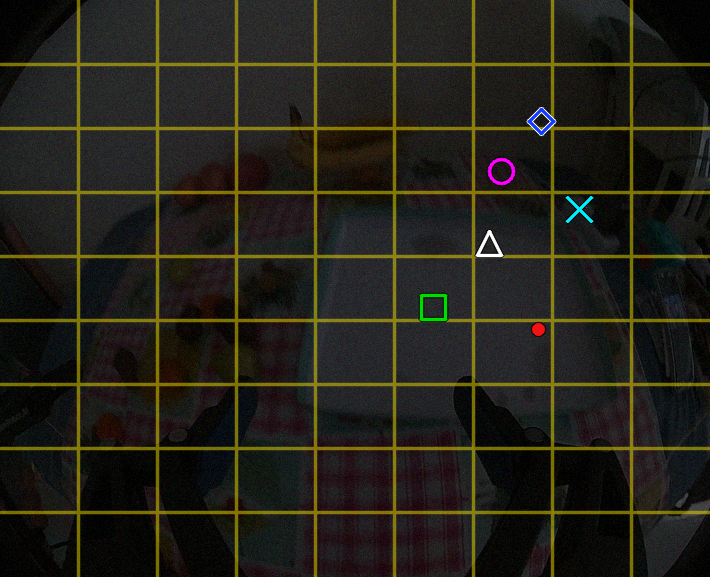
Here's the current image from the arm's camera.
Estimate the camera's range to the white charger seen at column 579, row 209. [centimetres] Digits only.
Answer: 29.5
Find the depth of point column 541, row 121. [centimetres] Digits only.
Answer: 36.7
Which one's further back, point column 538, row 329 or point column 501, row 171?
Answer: point column 501, row 171
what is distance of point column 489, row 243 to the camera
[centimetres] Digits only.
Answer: 29.6
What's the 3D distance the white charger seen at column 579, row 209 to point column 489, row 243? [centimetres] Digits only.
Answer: 19.9
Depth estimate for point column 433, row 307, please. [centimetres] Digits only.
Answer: 26.0
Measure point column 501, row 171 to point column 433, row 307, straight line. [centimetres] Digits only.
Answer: 34.6
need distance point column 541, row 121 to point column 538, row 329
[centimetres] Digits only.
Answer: 47.9
